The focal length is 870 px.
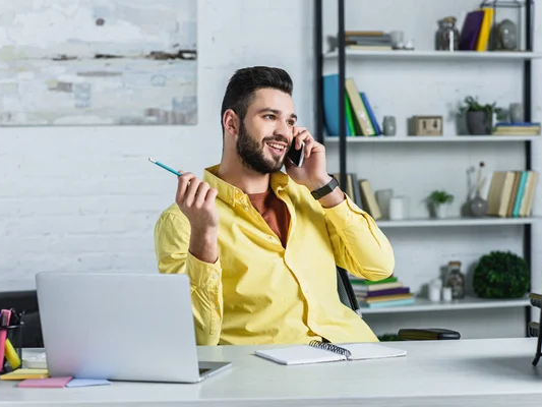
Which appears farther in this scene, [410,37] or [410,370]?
[410,37]

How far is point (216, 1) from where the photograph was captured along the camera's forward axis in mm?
4041

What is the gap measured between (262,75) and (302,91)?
1.60 meters

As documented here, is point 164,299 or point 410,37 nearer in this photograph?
point 164,299

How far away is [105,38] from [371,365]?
2547 mm

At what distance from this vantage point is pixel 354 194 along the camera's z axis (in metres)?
4.06

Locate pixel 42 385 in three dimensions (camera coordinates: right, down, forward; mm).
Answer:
(-433, 343, 1643)

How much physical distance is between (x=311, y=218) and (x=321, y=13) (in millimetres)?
1817

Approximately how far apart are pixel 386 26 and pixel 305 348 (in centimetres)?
263

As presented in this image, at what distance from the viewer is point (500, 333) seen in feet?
14.6

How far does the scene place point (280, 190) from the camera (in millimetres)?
2568

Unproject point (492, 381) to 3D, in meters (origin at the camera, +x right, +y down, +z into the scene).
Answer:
(0.42, 0.34, 1.65)

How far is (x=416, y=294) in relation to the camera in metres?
4.36

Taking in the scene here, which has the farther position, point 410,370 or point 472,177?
point 472,177

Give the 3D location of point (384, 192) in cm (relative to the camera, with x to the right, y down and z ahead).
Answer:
(56, -5, 425)

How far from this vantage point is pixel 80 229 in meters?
3.96

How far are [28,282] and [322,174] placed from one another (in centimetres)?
199

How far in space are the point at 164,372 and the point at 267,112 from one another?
42.9 inches

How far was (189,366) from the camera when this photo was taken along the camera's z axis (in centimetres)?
163

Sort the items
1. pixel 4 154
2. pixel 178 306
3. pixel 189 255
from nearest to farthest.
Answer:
pixel 178 306, pixel 189 255, pixel 4 154

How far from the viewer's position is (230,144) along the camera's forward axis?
259cm

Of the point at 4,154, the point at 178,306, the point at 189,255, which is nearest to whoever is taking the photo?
the point at 178,306

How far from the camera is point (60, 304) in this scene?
65.6 inches
